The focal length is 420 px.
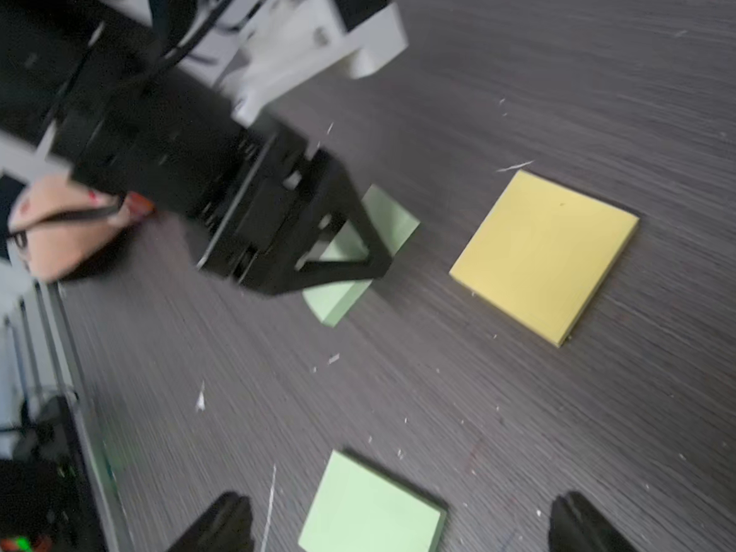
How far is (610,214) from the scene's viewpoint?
218 millimetres

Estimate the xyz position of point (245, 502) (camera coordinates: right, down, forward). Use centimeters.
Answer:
(-2.6, 4.6, 9.7)

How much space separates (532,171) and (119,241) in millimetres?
476

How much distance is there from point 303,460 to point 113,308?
31.0cm

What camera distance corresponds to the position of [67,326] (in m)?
0.53

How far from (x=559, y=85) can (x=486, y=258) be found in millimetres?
132

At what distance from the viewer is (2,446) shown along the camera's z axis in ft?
1.53

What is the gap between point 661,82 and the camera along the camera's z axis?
0.790ft

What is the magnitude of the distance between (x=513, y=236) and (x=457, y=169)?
7.7cm

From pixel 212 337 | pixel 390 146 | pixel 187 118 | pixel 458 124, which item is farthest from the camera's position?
pixel 212 337

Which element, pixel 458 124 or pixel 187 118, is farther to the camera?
pixel 458 124

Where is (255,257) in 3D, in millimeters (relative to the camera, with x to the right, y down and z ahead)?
(-47, -8, 185)

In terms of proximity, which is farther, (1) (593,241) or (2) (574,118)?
(2) (574,118)

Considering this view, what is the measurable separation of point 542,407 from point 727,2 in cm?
25.5

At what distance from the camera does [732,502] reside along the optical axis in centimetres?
16.2

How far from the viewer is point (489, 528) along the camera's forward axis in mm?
210

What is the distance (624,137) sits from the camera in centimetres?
24.2

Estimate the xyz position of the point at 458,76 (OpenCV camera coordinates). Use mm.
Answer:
(74, -151, 334)

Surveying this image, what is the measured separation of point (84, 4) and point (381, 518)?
9.51 inches

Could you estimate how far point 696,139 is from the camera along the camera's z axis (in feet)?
0.72

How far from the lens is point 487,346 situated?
24.3cm

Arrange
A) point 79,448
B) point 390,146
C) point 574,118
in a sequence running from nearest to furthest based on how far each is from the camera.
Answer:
point 574,118 → point 390,146 → point 79,448

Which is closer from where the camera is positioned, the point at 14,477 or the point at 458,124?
the point at 458,124
